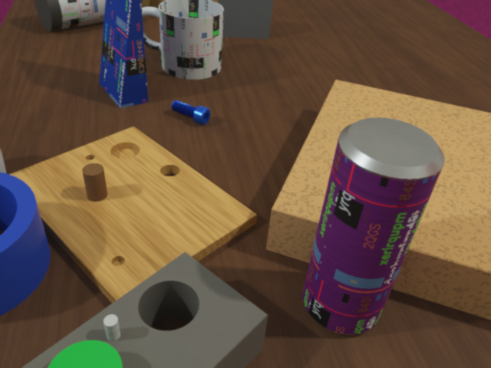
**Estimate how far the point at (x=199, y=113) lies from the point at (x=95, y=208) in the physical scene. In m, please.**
approx. 0.16 meters

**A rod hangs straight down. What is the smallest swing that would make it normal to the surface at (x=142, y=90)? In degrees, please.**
approx. 90°

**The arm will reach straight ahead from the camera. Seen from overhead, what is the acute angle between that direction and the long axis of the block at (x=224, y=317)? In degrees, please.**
approx. 38°

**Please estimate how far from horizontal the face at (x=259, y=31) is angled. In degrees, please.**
approx. 90°

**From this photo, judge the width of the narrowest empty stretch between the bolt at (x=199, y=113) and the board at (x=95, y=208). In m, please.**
approx. 0.05 meters

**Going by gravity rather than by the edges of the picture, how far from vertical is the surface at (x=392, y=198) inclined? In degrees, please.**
approx. 0°

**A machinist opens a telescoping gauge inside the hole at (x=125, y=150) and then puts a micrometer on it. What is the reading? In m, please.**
approx. 0.03 meters

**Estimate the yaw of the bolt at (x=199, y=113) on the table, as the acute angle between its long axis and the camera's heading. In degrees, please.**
approx. 63°

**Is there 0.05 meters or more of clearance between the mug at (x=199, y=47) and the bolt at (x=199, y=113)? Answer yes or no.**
yes

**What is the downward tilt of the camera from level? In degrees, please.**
approx. 38°

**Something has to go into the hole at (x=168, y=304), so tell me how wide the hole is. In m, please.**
approx. 0.03 meters

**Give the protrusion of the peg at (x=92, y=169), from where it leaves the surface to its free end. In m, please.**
approx. 0.03 meters

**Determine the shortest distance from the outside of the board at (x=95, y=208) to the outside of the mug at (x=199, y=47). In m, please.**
approx. 0.14 meters

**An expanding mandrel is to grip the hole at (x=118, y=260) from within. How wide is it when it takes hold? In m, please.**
approx. 0.01 meters

